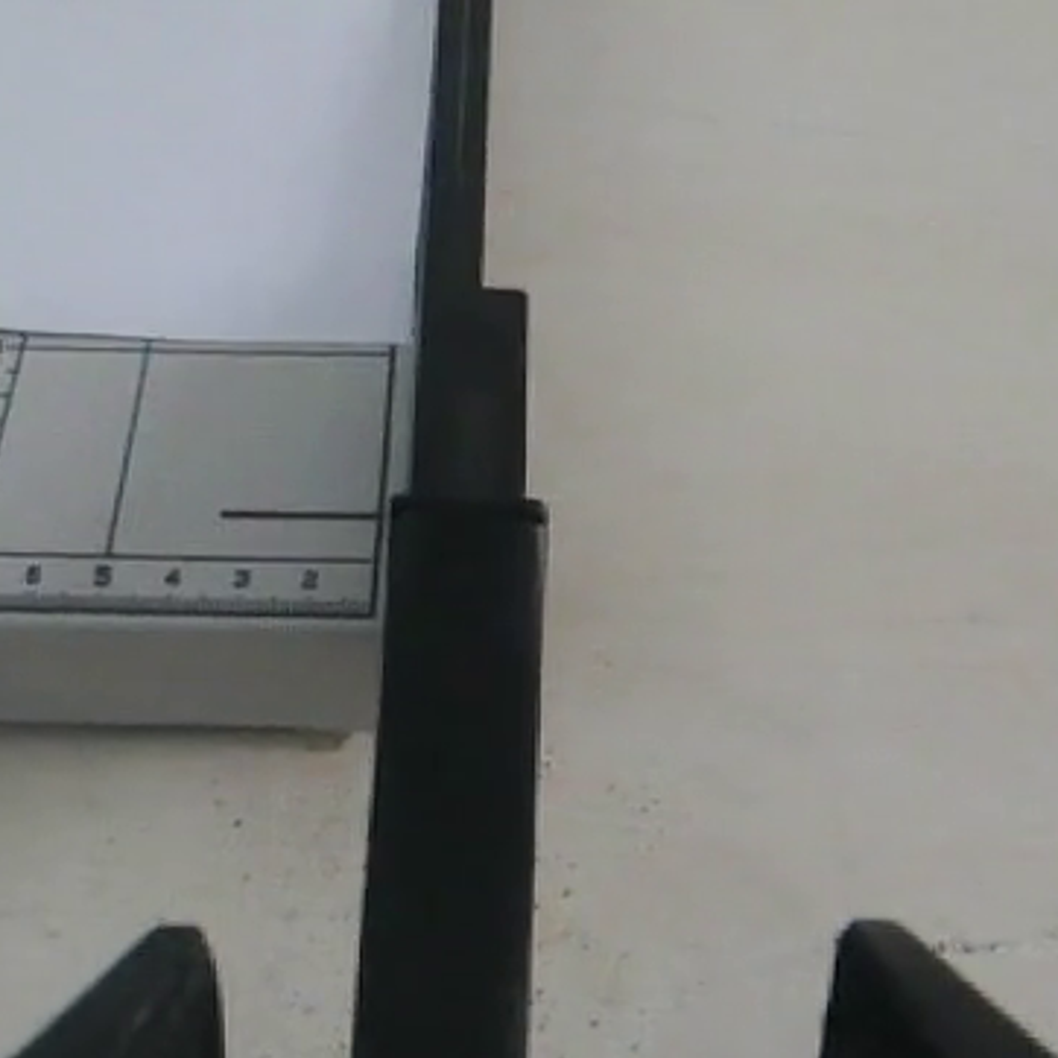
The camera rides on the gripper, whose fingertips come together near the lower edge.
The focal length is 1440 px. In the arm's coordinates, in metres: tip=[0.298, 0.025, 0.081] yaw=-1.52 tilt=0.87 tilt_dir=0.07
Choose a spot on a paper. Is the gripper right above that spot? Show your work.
Paper: pixel (103, 168)
Going straight down, the gripper lands at: (525, 1022)
Offset right in the picture ~ -0.076 m
Offset up in the picture ~ 0.167 m
Picture right, in the arm's axes = (cos(yaw), sin(yaw)) = (cos(-1.52), sin(-1.52)) = (0.051, -0.999)
Picture up, in the arm's axes = (-sin(yaw), cos(yaw)) = (0.999, 0.051)
Move = offset right * picture right + offset up * picture up = -0.076 * (0.051, -0.999) + 0.167 * (0.999, 0.051) = (0.163, 0.084) m
New position = tip + move = (0.298, 0.025) + (0.163, 0.084) = (0.461, 0.109) m
Length of the move = sqrt(0.163**2 + 0.084**2) = 0.183 m
Lined up (within 0.02 m)? 0.183 >= 0.02, so no
